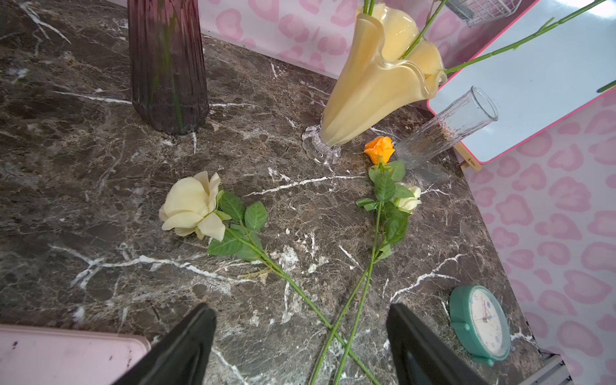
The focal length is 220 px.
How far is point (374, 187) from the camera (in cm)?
47.8
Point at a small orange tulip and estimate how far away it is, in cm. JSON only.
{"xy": [379, 150], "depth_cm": 48.0}
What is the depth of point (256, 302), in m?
0.299
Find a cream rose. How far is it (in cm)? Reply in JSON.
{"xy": [187, 214], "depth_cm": 26.0}
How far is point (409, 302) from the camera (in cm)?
41.1
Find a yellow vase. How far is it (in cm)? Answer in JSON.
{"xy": [381, 83], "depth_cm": 26.8}
